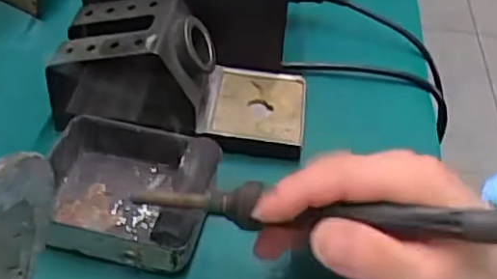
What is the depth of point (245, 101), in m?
0.40
